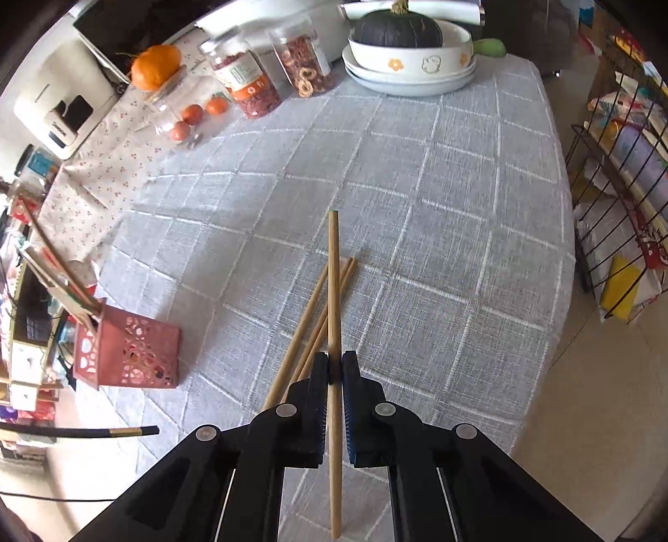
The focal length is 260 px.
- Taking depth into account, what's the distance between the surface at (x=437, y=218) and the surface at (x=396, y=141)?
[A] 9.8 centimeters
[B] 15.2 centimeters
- A
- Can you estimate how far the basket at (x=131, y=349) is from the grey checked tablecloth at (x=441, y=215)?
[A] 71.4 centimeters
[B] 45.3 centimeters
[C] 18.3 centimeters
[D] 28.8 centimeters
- D
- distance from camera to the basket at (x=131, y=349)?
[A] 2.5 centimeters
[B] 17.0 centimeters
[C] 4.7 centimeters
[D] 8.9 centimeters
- B
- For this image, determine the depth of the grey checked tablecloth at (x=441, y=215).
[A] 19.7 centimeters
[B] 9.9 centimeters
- A
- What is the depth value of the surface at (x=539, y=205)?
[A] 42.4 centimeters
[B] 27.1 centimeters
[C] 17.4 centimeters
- C
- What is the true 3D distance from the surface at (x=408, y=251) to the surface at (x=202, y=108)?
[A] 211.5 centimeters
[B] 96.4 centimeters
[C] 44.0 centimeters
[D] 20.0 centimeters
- C
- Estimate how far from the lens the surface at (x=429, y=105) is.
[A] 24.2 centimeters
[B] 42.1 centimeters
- A
